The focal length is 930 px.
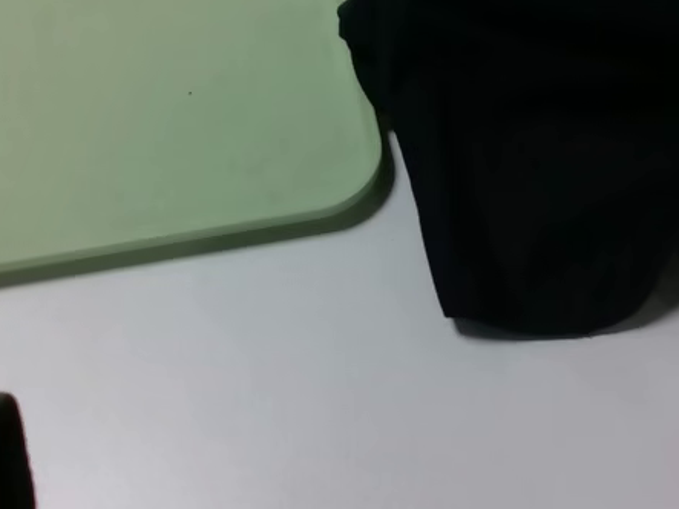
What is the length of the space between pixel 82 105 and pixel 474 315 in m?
0.221

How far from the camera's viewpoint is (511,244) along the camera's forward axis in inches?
15.62

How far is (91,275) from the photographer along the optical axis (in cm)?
41.6

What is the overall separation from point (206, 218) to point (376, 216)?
0.252 ft

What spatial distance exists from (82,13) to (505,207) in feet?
0.812

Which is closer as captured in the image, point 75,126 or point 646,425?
point 646,425

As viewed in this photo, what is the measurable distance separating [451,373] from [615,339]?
0.069m

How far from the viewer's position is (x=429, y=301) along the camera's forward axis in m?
0.397

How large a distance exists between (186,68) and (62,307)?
0.445 feet

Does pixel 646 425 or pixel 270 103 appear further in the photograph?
pixel 270 103

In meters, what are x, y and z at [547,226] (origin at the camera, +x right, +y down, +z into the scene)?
(0.090, -0.012, 0.398)

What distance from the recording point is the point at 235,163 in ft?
1.431

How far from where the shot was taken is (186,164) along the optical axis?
43.8cm

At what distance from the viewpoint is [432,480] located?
361mm

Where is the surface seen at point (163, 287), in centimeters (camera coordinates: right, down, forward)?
(-7.7, 1.4, 41.0)

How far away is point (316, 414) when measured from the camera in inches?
14.85

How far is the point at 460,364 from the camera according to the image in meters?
0.382

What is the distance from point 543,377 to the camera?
1.236ft

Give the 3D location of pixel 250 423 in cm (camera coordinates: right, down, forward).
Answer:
(-3.5, 6.7, 37.8)

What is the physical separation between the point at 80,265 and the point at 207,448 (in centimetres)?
10.4
